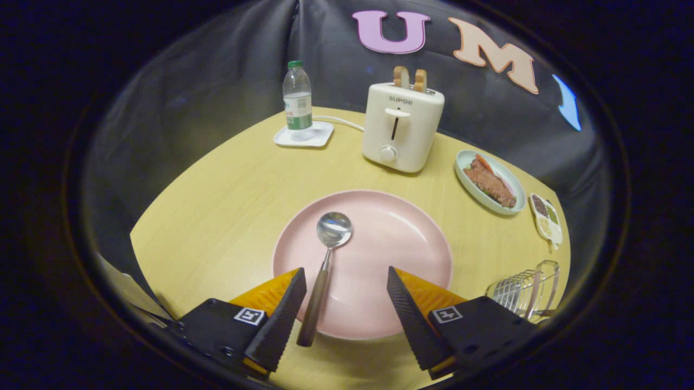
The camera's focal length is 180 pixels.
Along the camera's viewing axis, the cream toaster at pixel column 403, row 127 is 9.7 inches out.
From where the picture was taken, the pink plate at pixel column 401, row 238 is about 8.7 inches away.
The small white tray at pixel column 321, row 135 is more remote from the camera than the spoon at pixel column 324, row 268 by 9.7 inches.
